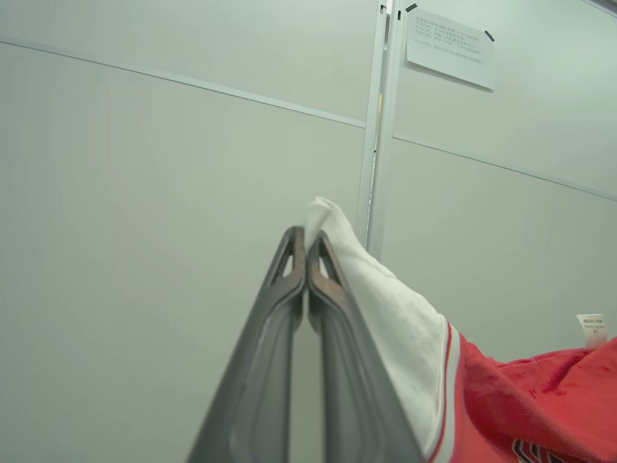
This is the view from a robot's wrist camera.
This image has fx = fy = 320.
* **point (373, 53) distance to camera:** 24.5 inches.
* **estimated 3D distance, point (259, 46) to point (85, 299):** 19.9 inches.
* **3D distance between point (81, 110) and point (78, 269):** 9.7 inches.
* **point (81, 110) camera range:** 18.1 inches.
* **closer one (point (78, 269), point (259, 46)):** Point (78, 269).
